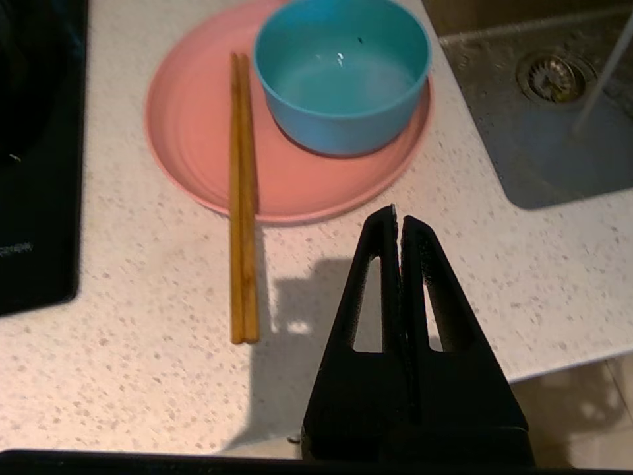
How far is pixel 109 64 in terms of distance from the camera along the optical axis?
36.5 centimetres

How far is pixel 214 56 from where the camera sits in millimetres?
352

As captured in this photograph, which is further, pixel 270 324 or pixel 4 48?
pixel 4 48

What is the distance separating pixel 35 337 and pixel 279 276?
155 mm

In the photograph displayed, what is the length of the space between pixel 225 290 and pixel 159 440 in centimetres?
9.2

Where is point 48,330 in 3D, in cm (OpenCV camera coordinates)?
(-16.6, 5.8, 28.1)

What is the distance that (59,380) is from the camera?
0.876 ft

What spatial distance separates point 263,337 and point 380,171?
0.132m

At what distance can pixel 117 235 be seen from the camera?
30.3 centimetres

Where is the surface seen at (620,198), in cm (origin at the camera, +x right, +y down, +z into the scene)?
(21.0, -2.7, 27.8)

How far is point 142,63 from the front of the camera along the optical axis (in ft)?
1.194

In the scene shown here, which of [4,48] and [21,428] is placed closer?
[21,428]

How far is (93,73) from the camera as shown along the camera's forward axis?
0.361 metres

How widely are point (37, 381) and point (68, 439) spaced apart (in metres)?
0.041

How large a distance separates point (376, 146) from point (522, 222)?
11.2 cm

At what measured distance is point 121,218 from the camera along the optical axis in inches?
12.14

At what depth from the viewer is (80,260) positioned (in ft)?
0.977

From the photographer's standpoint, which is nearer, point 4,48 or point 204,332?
point 204,332

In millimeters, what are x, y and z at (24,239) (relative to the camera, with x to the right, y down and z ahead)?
(-194, 2, 303)

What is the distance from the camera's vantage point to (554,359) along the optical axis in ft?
0.788

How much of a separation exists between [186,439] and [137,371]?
0.051 metres
